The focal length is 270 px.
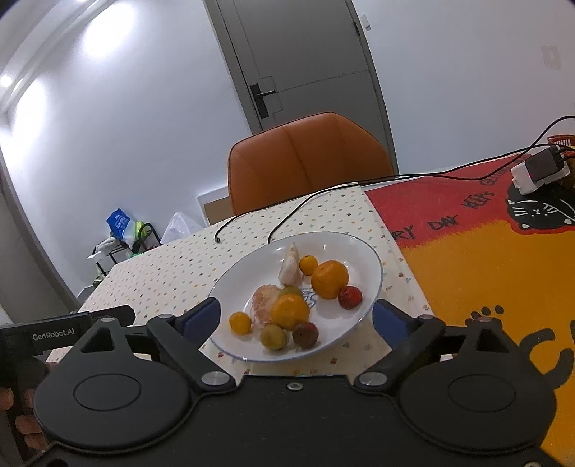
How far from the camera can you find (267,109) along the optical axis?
1547 millimetres

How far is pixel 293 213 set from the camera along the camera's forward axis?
0.535 meters

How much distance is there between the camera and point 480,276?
0.251 metres

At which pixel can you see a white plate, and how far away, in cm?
(363, 252), 30.5 cm

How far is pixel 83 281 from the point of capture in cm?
216.1

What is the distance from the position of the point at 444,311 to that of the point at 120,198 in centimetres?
220.8

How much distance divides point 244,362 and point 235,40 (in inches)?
69.12

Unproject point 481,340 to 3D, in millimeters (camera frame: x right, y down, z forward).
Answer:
(64, 35, 71)

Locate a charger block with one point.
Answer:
(539, 169)

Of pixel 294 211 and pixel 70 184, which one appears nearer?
pixel 294 211

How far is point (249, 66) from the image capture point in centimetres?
140.8

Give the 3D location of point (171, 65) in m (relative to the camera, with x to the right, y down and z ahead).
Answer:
(-0.810, -1.130, 1.361)

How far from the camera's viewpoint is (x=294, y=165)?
74.0 centimetres

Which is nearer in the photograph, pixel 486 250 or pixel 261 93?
pixel 486 250

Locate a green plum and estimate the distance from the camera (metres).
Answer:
[274,337], 0.247 metres

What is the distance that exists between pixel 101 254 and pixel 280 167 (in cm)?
185.5

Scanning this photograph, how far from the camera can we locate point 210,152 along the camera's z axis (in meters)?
1.665

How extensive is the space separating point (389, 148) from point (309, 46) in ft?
2.800

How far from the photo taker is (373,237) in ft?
1.233

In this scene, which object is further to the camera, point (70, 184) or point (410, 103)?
point (70, 184)
